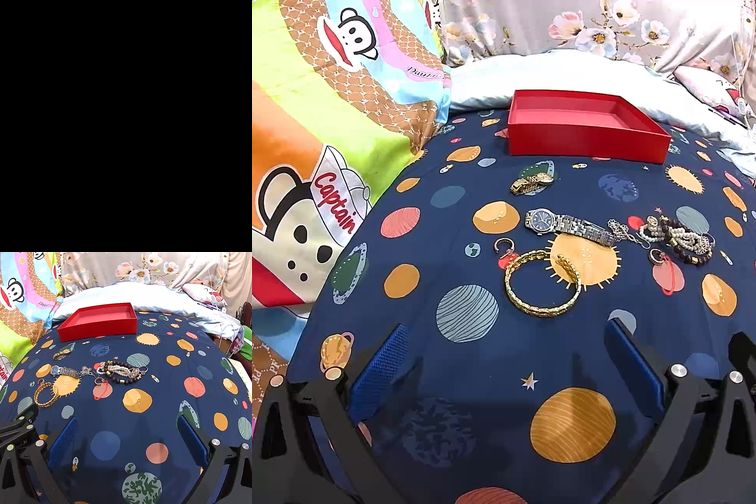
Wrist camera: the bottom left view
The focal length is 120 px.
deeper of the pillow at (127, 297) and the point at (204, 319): The pillow at (127, 297)
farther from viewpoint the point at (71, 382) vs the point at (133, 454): The point at (71, 382)
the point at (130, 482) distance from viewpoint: 110mm
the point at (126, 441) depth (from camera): 151mm
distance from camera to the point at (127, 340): 325mm
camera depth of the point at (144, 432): 158mm
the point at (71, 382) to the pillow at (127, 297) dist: 666mm
